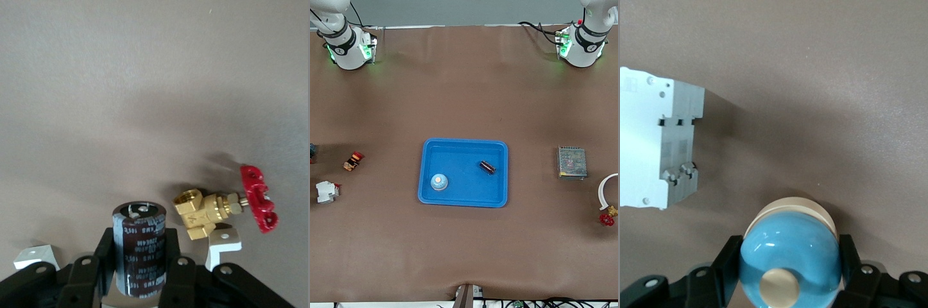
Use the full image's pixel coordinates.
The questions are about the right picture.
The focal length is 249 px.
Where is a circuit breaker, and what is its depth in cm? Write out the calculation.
Location: (645, 138)
Edge pixels: (642, 207), (653, 75)
Span in pixels = √((653 − 642)² + (207 − 75)²) = 132 px
Real span ≈ 7.4 cm
Distance from the camera = focal length × real span ÷ span in pixels = 249 × 7.4 ÷ 132 = 14.0 cm
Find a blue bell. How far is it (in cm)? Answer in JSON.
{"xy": [791, 260], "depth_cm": 12.0}
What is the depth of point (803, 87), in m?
0.16
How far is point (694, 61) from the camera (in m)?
0.16
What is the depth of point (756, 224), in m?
0.14
